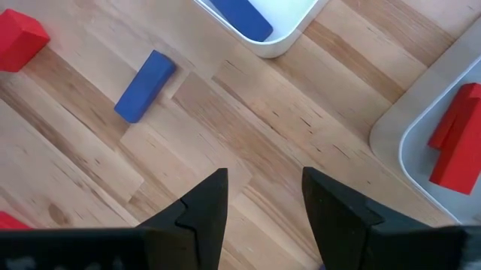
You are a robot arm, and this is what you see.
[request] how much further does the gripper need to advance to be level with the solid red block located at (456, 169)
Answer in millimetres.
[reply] 76
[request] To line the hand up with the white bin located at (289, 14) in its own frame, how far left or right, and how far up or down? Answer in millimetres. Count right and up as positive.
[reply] 32, 83
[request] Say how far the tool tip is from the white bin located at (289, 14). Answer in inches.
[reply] 7.3
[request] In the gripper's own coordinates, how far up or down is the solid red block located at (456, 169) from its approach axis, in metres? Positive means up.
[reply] -0.038
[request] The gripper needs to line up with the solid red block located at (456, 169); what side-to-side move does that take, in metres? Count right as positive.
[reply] 0.159
